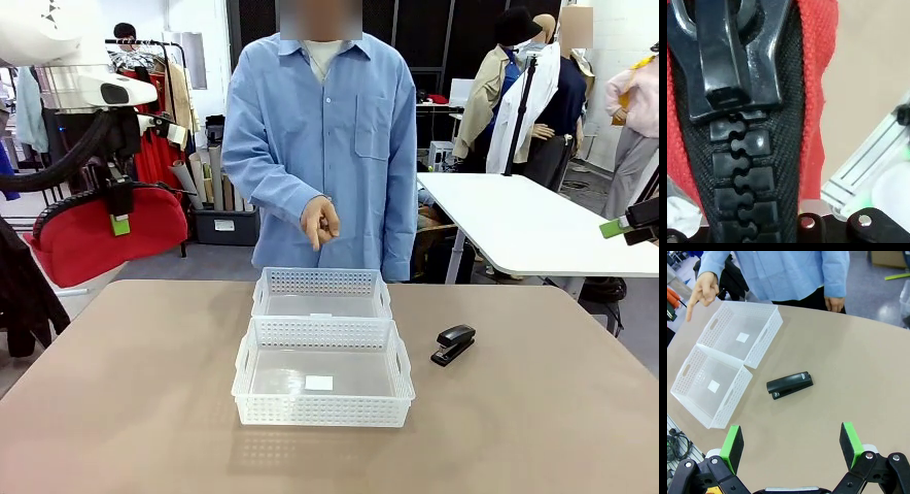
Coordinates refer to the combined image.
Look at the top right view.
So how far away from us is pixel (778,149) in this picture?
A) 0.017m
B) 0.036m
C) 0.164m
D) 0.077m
D

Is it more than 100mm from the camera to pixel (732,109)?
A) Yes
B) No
B

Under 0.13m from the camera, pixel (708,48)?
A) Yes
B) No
A

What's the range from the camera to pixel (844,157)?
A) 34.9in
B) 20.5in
B

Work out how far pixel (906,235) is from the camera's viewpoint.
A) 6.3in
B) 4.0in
B

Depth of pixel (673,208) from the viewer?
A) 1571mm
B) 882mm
A

